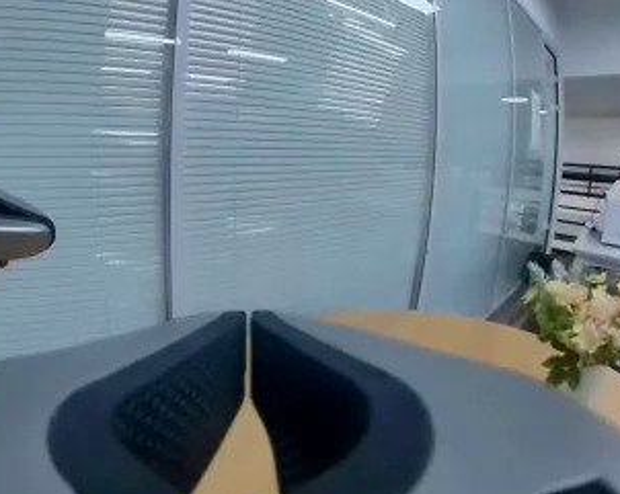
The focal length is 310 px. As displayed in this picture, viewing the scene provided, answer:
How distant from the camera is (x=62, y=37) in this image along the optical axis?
15.74 inches

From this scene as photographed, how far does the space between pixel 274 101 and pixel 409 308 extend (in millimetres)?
1200

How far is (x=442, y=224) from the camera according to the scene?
1500 millimetres

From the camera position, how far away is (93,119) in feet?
1.659

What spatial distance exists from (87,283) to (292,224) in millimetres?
577

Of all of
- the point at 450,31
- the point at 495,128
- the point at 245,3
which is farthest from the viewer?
the point at 495,128

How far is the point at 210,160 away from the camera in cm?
70.0

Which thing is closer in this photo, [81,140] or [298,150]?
[81,140]

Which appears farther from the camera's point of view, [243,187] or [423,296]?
[423,296]

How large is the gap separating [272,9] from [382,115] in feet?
1.817

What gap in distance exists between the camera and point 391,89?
1043 mm

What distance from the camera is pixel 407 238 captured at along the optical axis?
4.460 ft

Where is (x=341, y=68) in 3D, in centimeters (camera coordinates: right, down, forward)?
(12.0, -55.2, 87.4)

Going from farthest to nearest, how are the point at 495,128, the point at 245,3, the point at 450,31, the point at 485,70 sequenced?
the point at 495,128
the point at 485,70
the point at 450,31
the point at 245,3

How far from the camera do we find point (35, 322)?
56.6 centimetres

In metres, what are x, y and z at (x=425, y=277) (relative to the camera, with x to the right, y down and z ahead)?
(0.553, 0.158, 1.525)

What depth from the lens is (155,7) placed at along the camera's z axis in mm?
489

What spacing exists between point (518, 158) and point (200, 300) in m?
2.413

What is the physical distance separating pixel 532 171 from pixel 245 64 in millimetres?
2816

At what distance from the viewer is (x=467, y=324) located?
0.913 meters

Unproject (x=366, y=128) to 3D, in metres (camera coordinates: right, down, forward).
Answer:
(0.204, -0.397, 1.014)

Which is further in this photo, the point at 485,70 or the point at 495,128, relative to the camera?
the point at 495,128

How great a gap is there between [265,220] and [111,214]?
0.410m
